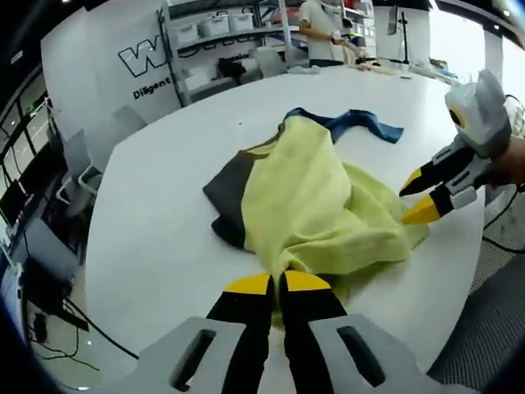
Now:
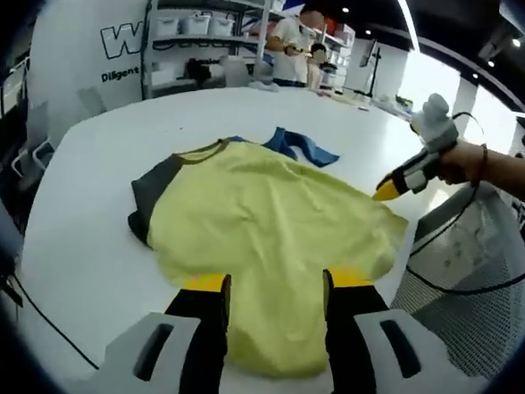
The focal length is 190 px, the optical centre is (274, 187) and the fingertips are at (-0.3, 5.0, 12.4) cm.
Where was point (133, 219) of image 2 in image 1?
[219, 225]
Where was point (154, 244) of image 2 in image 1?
[254, 247]
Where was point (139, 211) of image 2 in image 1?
[224, 216]
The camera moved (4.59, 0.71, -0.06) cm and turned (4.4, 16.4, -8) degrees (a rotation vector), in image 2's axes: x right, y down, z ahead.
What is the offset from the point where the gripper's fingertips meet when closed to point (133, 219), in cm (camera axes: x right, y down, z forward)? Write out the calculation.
In image 1: (219, 225)
Lens distortion: too large to triangulate
Depth by eye ≈ 20.1 cm
Right of the camera ≈ -19.0 cm
Down from the camera ≈ 4.3 cm
From the fingertips = (right, down, depth) − fingertips = (-19.0, 4.3, 20.1) − (-0.3, 5.0, 12.4) = (-18.7, -0.7, 7.7) cm
Between the fingers? no
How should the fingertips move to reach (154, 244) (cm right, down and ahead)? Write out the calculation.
In image 1: (254, 247)
Lens distortion: too large to triangulate
Depth by eye ≈ 18.3 cm
Right of the camera ≈ -14.2 cm
Down from the camera ≈ 6.7 cm
From the fingertips = (right, down, depth) − fingertips = (-14.2, 6.7, 18.3) − (-0.3, 5.0, 12.4) = (-13.9, 1.7, 5.9) cm
Between the fingers? no
